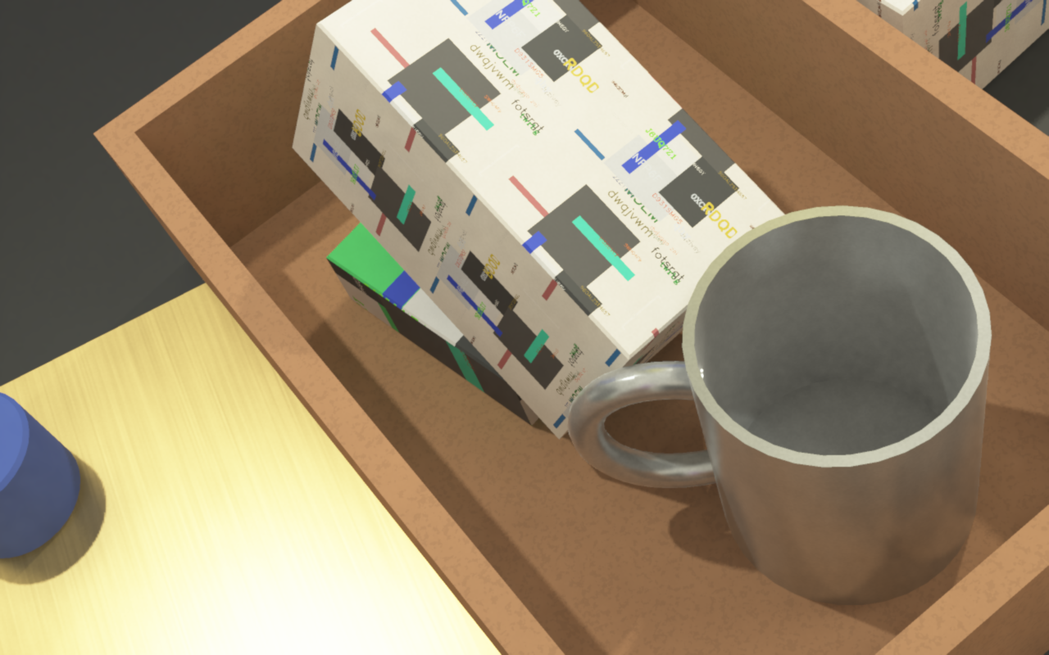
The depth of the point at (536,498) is 18 in.
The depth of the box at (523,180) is 16 in.
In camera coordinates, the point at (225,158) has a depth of 20 in.
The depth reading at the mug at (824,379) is 18 in.
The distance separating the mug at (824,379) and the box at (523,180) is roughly 5 in.
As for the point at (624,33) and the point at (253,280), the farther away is the point at (624,33).
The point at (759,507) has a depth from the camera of 15 in.
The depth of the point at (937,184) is 18 in.
